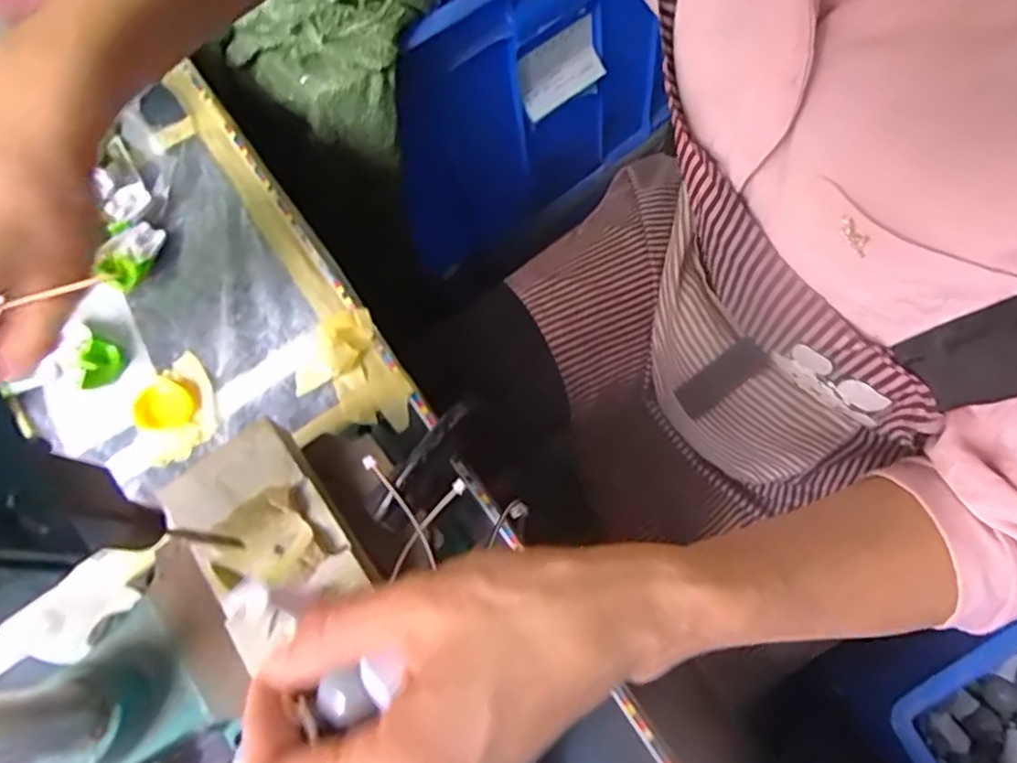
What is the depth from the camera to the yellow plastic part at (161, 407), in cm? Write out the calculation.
Edge pixels: (132, 405), (199, 405)
Actual size across the line of sight: about 3.8 cm
Size in pixels = 199 - 132 = 67 px
Focal length: about 630 px
Distance = focal length * actual size / size in pixels = 630 * 3.8 / 67 = 35.7 cm
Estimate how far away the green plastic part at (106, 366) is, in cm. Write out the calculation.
Edge pixels: (98, 335), (98, 388)
Actual size across the line of sight: about 3.0 cm
Size in pixels = 388 - 335 = 53 px
Distance = focal length * actual size / size in pixels = 630 * 3.0 / 53 = 35.7 cm
